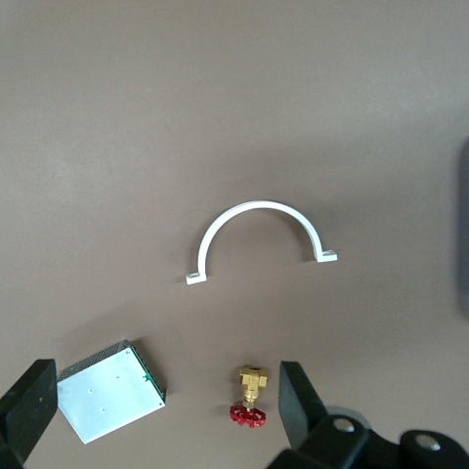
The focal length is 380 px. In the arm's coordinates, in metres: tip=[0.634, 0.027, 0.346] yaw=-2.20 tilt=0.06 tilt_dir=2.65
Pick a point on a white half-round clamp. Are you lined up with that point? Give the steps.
White half-round clamp: at (323, 256)
Going straight down, the gripper lands at: (182, 246)
Error right in the image ≈ 0.184 m
Error up in the image ≈ -0.011 m
Image right, in the arm's axes = (cos(yaw), sin(yaw)) = (cos(-2.20), sin(-2.20)) = (-0.589, -0.808)
Image up, in the arm's axes = (-sin(yaw), cos(yaw)) = (0.808, -0.589)
Move = error right × image right + error up × image up = 0.184 × (-0.589, -0.808) + (-0.011) × (0.808, -0.589) = (-0.117, -0.142) m
New position = tip + move = (0.634, 0.027) + (-0.117, -0.142) = (0.517, -0.115) m
Distance to move = √((-0.117)² + (-0.142)²) = 0.184 m
Lined up (within 0.02 m)? 0.184 ≥ 0.02, so no
